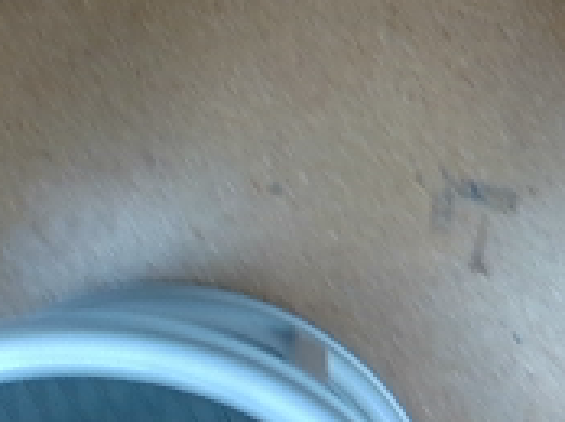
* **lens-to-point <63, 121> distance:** 531 millimeters
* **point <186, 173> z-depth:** 526 millimeters
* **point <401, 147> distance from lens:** 519 millimeters
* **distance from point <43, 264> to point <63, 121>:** 74 millimeters
